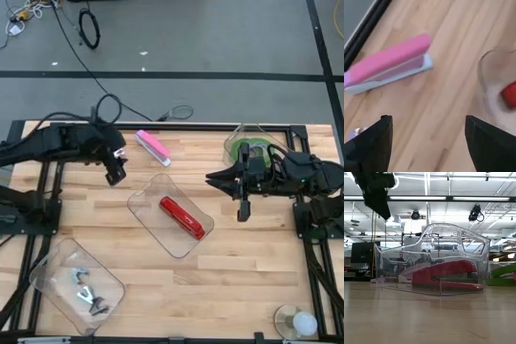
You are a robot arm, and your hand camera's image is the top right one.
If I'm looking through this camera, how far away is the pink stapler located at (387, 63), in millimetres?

Roughly 299 millimetres.

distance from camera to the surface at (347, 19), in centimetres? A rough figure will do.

The surface at (347, 19) sits about 146 centimetres away.

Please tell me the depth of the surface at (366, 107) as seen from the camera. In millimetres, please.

The surface at (366, 107) sits about 347 millimetres away.

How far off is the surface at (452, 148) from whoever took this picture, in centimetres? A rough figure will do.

It's roughly 31 centimetres from the lens.

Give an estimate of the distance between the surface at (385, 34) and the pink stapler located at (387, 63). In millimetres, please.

I'd say 126 millimetres.

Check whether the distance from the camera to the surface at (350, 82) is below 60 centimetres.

Yes

